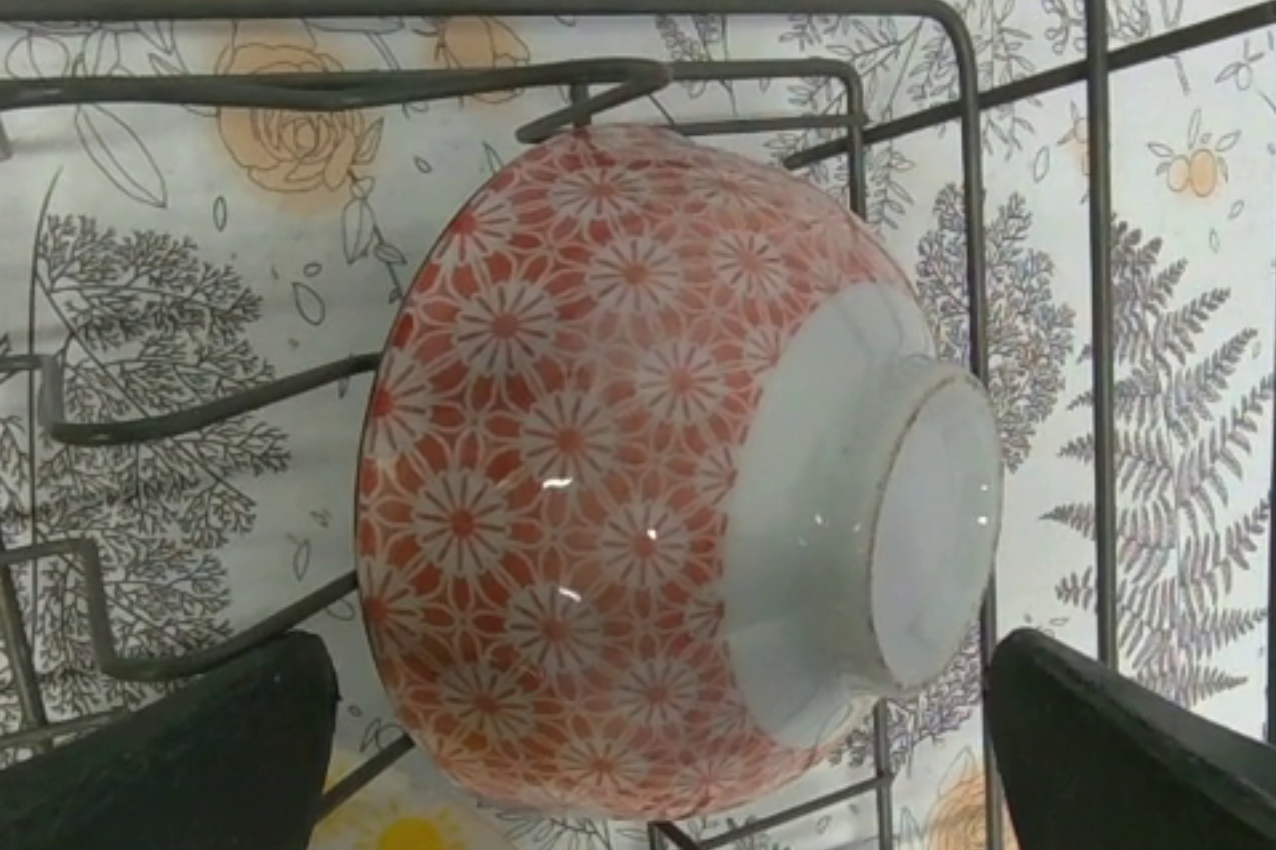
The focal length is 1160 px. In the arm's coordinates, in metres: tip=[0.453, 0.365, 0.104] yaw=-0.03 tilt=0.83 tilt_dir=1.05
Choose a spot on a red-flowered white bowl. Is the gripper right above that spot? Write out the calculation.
Red-flowered white bowl: at (643, 502)
Spot straight below the gripper: (657, 652)
Error right in the image ≈ -0.006 m
Error up in the image ≈ 0.021 m
Image right, in the arm's axes = (cos(yaw), sin(yaw)) = (cos(-0.03), sin(-0.03)) = (1.000, -0.030)
Image up, in the arm's axes = (-sin(yaw), cos(yaw)) = (0.030, 1.000)
Move = error right × image right + error up × image up = -0.006 × (1.000, -0.030) + 0.021 × (0.030, 1.000) = (-0.005, 0.021) m
Goal = tip + move = (0.453, 0.365) + (-0.005, 0.021) = (0.448, 0.386) m
Length of the move = √((-0.005)² + 0.021²) = 0.022 m
Lined up (within 0.02 m)? 0.022 ≥ 0.02, so no
